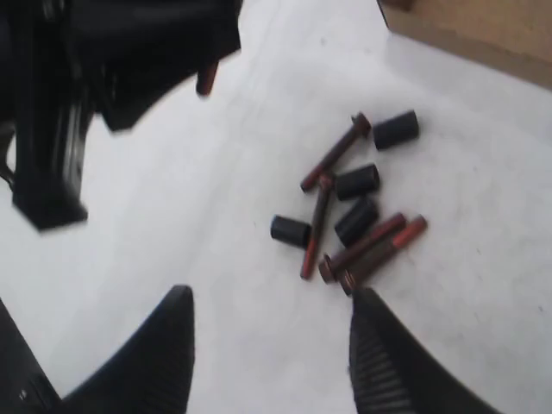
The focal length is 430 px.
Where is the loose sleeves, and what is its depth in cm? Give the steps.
Location: (357, 182)
Edges: (334, 190), (378, 175)
Apparent size = √((378 - 334)² + (190 - 175)²) = 46 px
True size ≈ 3.6 cm
Depth = focal length × true size / apparent size = 430 × 3.6 / 46 = 33.7 cm
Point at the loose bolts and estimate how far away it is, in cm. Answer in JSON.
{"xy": [332, 155], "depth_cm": 34.2}
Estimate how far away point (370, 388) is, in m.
0.101
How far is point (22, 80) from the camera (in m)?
0.174
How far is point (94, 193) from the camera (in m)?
0.493
